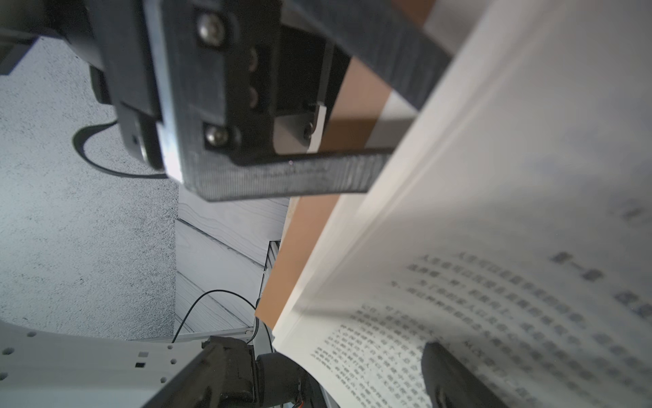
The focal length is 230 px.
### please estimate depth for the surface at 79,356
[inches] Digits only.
8.3

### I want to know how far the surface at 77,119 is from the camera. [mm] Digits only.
374

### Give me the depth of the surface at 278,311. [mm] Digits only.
127

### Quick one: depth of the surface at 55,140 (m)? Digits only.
0.372

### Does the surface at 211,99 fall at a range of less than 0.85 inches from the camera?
No

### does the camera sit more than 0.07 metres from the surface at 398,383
Yes

